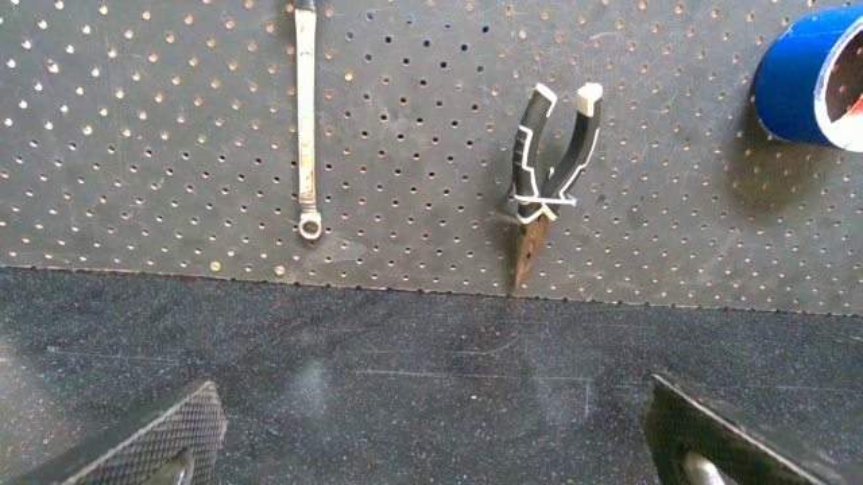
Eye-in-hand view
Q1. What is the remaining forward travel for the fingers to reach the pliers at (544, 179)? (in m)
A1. 0.262 m

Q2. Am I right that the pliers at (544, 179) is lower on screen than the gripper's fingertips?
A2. no

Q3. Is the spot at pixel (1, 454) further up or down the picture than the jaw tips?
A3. down

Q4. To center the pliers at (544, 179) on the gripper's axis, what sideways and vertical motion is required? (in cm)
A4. 7.8 cm to the right, 3.4 cm down

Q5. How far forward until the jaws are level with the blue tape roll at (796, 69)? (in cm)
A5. 25.4 cm

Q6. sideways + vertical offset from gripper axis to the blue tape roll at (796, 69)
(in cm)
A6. 23.2 cm to the right, 4.9 cm up

